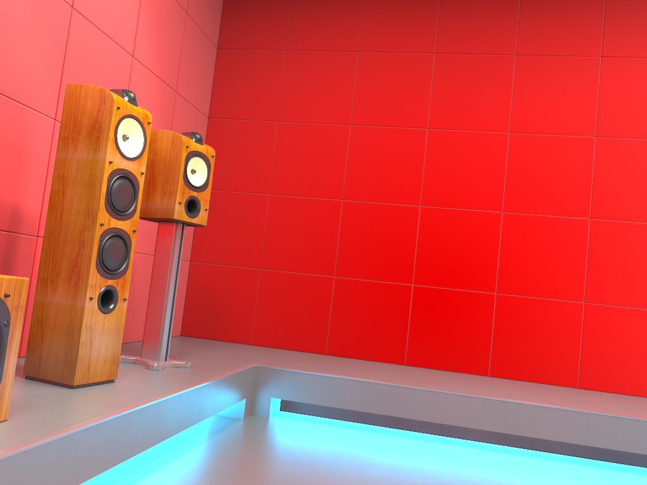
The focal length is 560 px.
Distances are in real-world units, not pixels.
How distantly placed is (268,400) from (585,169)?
2.29 metres

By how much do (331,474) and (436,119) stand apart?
2.35 meters

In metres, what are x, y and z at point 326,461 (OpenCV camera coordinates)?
(0.01, 0.85, 2.18)

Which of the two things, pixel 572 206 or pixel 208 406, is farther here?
pixel 572 206

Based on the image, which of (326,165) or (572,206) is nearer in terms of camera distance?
(572,206)

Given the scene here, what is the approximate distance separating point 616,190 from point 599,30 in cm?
100

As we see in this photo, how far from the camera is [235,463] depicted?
2043mm

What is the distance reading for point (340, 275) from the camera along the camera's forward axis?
3.59 meters

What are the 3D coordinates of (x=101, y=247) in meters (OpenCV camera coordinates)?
(-0.75, 0.02, 1.90)

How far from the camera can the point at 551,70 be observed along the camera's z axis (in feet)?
11.4

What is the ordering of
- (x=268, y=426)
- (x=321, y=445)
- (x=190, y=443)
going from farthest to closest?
(x=268, y=426) > (x=321, y=445) > (x=190, y=443)

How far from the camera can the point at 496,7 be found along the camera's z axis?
3.57 m

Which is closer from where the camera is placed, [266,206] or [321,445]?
[321,445]

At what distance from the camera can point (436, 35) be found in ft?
11.9

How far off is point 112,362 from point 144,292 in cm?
128

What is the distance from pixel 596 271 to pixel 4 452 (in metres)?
3.12

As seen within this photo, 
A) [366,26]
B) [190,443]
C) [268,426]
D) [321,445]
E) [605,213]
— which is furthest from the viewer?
[366,26]

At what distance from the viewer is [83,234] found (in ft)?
6.20

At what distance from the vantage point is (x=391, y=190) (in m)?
3.58

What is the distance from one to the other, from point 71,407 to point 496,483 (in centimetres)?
155

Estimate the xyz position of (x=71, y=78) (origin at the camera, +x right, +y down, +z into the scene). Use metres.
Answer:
(-1.10, -0.72, 2.45)

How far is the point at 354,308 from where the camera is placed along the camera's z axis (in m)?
3.55

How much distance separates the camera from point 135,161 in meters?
2.03
